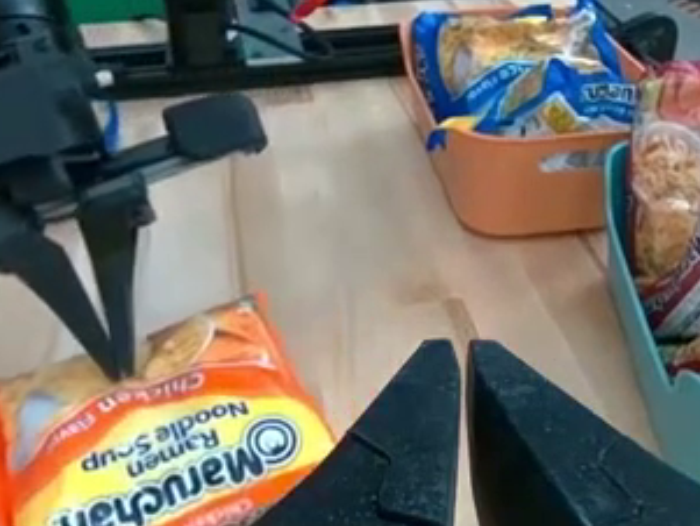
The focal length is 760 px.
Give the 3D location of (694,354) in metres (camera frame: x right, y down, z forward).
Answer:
(0.145, 0.039, 0.309)

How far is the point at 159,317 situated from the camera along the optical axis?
422 millimetres

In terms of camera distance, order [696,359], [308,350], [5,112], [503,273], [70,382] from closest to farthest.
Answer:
[5,112] < [696,359] < [70,382] < [308,350] < [503,273]

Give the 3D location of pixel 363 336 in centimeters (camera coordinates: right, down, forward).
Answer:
(0.8, 3.9, 40.4)

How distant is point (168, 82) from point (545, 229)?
0.345 meters

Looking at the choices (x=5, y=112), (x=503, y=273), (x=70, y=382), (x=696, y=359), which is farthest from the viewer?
(x=503, y=273)

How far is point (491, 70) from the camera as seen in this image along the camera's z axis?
457mm

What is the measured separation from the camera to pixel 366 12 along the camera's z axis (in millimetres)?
755

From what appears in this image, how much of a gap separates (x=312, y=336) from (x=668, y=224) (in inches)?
7.63

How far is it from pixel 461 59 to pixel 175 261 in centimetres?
21.6

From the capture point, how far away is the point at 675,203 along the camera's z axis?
377mm

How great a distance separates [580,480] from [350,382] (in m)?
0.317

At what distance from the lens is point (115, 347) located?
330 millimetres

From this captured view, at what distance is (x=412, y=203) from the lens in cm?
50.2

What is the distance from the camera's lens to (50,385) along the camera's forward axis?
1.138ft

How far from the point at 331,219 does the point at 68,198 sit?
202 mm

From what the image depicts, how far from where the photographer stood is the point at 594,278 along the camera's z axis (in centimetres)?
43.6

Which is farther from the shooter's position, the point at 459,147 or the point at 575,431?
the point at 459,147

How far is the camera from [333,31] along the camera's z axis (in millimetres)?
697

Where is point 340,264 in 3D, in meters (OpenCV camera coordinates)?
(-0.005, 0.000, 0.454)

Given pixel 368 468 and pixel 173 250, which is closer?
pixel 368 468

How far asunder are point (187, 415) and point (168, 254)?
16.4 cm

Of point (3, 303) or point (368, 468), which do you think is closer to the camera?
point (368, 468)
